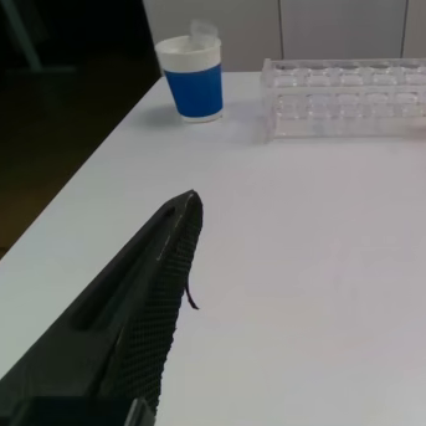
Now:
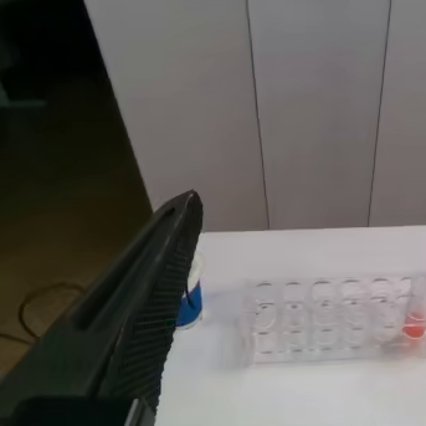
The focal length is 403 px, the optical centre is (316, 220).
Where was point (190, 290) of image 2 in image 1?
[212, 67]
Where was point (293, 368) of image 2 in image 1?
[316, 145]
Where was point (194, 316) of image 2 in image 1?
[214, 111]
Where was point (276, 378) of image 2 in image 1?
[298, 151]
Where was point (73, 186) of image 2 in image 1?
[100, 138]
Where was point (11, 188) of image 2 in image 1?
[41, 138]
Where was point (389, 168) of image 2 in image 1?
hidden
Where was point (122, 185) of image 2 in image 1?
hidden
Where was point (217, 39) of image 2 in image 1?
out of view
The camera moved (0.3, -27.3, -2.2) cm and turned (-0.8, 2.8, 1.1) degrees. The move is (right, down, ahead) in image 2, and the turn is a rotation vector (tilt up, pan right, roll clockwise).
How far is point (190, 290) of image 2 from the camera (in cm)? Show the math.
Match in image 1: (212, 67)
Lens distortion: small
With the camera's turn undone = (212, 67) rotated by (0.8, -2.8, -1.1) degrees = (187, 61)
Disparity in y = 61 − 290 = -229 px
Pixels from centre = 61 − 220 = -159 px
Depth = (focal length × move down − pixels from centre × move ahead) ÷ disparity = (403 × (-27.3) − (-159) × (-2.2)) ÷ (-229) = (-11001.9 − 349.8) ÷ (-229) = -11351.7 ÷ (-229) = 49.6 cm
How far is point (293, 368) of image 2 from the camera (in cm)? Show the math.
Match in image 1: (316, 145)
Lens distortion: small
With the camera's turn undone = (316, 145) rotated by (0.8, -2.8, -1.1) degrees = (295, 139)
Disparity in y = 139 − 368 = -229 px
Pixels from centre = 139 − 220 = -81 px
Depth = (focal length × move down − pixels from centre × move ahead) ÷ disparity = (403 × (-27.3) − (-81) × (-2.2)) ÷ (-229) = (-11001.9 − 178.2) ÷ (-229) = -11180.1 ÷ (-229) = 48.8 cm
